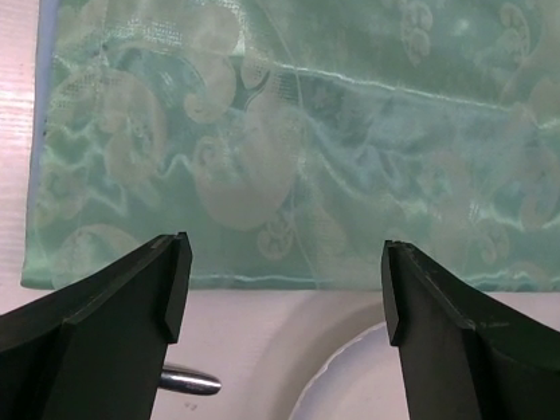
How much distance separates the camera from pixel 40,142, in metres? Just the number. 0.316
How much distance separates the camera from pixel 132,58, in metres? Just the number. 0.320
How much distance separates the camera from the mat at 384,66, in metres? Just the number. 0.366
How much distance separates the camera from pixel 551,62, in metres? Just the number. 0.408
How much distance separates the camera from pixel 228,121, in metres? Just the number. 0.343
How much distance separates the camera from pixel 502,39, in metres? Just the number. 0.393
